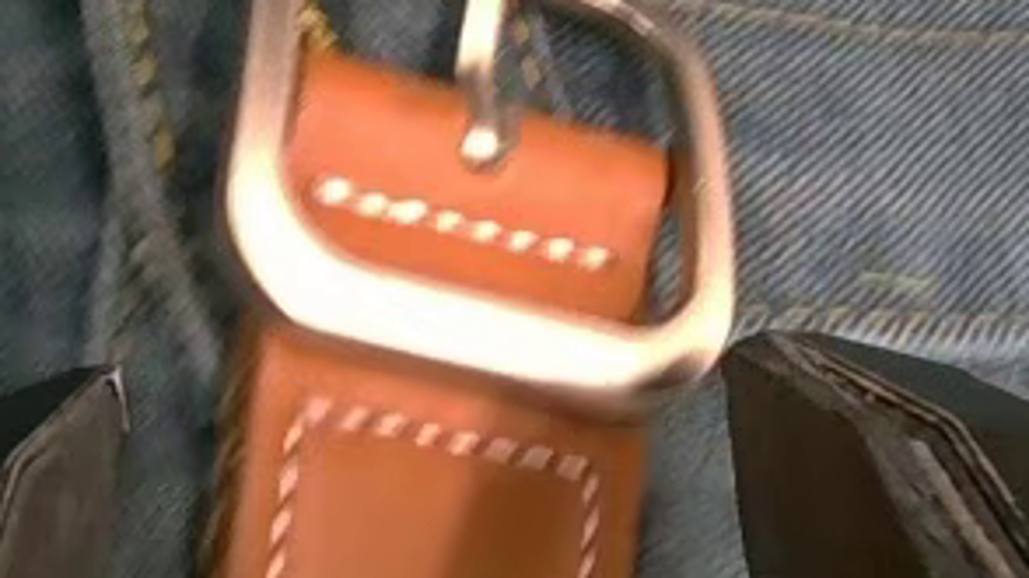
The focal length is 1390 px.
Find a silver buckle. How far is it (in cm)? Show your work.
Location: (579, 362)
Edges: (243, 90), (728, 228)
Span in the image = √((728 − 243)² + (228 − 90)²) = 504 px
Actual span ≈ 4.4 cm
Distance = focal length × actual span / span in the image = 1390 × 4.4 / 504 = 12.1 cm
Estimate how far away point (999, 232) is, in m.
0.147
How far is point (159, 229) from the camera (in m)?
0.113
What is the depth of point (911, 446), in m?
0.075
